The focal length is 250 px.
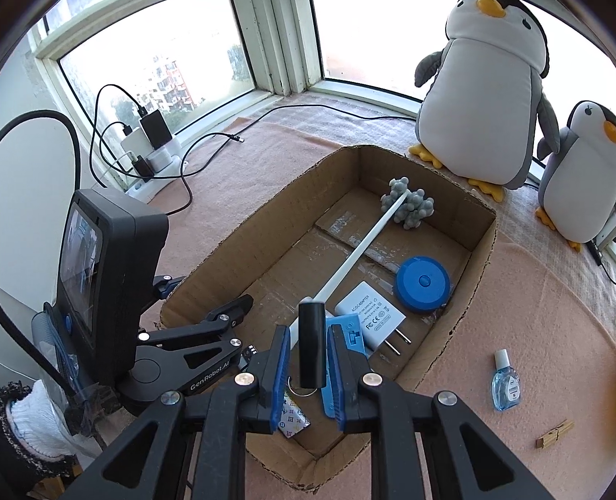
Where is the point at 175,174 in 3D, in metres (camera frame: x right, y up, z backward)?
(-0.222, 0.132, -0.358)

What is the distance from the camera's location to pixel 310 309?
0.12 meters

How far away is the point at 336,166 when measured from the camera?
0.24 m

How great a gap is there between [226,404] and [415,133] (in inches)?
15.63

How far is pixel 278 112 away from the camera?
1.478 ft

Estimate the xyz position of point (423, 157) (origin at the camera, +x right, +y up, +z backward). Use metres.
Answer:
(0.164, 0.135, -0.307)

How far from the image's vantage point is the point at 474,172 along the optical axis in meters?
0.26

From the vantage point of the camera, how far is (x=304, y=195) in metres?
0.23

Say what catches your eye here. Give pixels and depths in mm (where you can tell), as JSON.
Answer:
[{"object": "white-handled grey massager", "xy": [409, 202], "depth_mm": 208}, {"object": "small blue bottle", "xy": [505, 381], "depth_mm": 134}, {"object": "white power adapter", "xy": [367, 315], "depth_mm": 177}, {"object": "wooden clothespin", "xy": [556, 432]}, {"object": "black cylinder", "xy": [312, 345], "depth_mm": 109}, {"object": "blue round case", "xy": [423, 285], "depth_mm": 189}]

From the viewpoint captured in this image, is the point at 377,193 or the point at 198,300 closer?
the point at 198,300

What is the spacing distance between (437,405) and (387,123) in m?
0.43

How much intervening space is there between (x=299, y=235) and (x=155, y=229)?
17.5cm

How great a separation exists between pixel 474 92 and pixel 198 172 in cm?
41.2

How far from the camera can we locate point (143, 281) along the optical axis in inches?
3.36

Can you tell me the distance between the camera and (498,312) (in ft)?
0.60

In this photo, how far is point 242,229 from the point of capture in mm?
198

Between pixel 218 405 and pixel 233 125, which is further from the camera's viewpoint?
pixel 233 125

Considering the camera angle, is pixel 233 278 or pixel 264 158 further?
pixel 264 158
